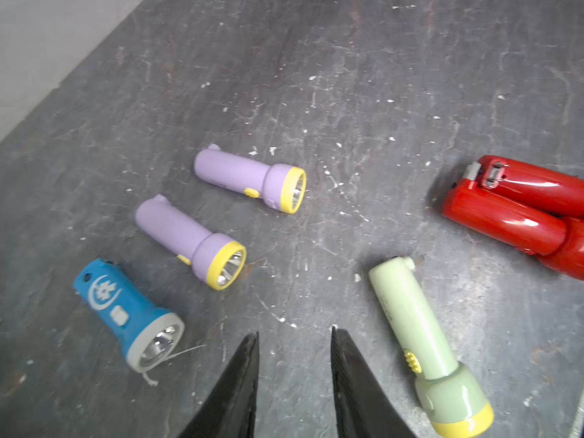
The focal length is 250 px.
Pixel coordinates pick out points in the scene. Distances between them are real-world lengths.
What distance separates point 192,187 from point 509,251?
1.138 ft

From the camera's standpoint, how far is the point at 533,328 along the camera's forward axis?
8.57 inches

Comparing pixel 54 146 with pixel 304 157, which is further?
pixel 54 146

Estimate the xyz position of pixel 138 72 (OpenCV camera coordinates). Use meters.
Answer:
(-0.230, -0.207, 0.366)

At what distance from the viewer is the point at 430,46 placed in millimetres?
312

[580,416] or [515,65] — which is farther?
[515,65]

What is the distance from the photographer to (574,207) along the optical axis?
8.32 inches

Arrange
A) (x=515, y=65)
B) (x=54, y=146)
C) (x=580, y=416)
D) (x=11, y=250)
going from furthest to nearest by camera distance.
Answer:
(x=54, y=146), (x=11, y=250), (x=515, y=65), (x=580, y=416)

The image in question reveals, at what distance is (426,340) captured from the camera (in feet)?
0.640

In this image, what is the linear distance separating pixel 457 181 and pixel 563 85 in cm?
19.3

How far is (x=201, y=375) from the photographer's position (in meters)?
0.245

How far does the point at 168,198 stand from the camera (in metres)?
0.303

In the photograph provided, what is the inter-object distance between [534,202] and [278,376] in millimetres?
282

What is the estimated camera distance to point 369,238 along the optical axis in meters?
0.258

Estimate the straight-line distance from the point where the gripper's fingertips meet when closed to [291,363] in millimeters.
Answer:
161

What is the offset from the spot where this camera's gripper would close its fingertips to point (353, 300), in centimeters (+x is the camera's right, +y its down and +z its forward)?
(5.9, 2.8, 14.7)

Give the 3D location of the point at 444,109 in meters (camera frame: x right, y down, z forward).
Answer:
(0.183, -0.123, 0.286)

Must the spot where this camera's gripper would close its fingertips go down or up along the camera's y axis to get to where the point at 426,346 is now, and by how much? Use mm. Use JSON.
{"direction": "down", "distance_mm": 47}

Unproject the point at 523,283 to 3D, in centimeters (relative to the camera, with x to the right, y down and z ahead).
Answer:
(21.8, 5.6, 22.8)

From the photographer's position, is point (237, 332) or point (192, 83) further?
point (192, 83)

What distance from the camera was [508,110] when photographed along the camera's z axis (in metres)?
0.275

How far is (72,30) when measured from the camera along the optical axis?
0.366 meters

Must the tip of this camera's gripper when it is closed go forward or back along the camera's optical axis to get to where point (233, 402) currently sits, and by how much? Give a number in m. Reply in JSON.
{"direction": "back", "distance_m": 0.029}

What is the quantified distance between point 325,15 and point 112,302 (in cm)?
43.3

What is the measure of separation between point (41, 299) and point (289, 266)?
285 mm

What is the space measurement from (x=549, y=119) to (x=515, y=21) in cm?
14.3

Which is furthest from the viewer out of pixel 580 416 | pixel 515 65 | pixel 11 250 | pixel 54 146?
pixel 54 146
